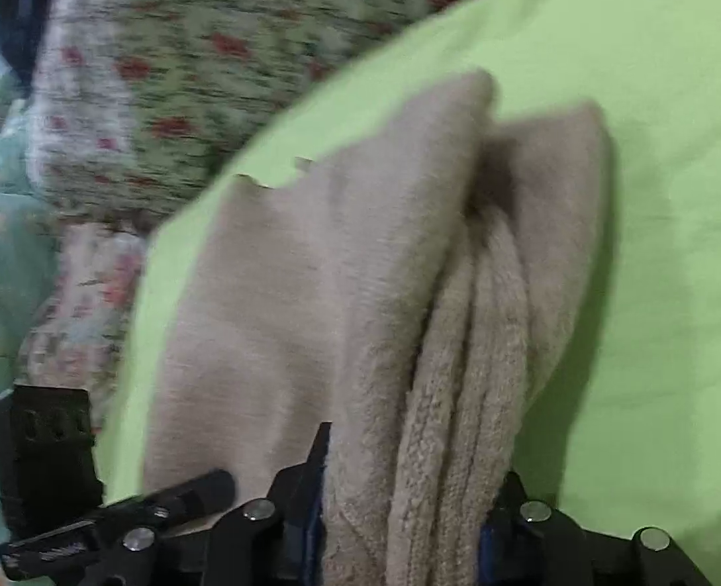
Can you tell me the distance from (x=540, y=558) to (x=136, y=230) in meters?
0.735

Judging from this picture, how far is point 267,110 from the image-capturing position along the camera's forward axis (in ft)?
1.302

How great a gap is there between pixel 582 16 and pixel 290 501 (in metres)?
0.265

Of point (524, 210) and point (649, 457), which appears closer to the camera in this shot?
point (649, 457)

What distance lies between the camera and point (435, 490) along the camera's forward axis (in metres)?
0.078

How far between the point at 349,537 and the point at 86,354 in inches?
27.45

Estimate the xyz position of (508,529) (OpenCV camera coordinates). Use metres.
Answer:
(0.030, 0.048, 0.069)

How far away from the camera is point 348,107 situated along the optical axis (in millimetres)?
303

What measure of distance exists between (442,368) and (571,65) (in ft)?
0.590

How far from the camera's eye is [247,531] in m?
0.068

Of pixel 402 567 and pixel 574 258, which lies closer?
pixel 402 567

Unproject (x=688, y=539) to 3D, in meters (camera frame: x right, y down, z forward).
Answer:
(0.087, 0.064, 0.068)

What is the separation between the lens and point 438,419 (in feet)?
0.272

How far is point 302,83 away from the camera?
1.185 ft

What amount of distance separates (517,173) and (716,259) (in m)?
0.072

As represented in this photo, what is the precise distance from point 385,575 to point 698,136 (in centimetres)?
17.3

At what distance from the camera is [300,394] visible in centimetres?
15.7

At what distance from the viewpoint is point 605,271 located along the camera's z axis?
4.71 inches

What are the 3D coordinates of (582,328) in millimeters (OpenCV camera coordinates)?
(71, 10, 119)

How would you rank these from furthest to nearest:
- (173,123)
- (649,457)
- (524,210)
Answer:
(173,123) > (524,210) > (649,457)

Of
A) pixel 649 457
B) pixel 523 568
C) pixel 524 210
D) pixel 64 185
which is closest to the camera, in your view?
pixel 523 568

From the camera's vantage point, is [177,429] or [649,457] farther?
[177,429]

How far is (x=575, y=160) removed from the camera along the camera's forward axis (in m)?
0.116
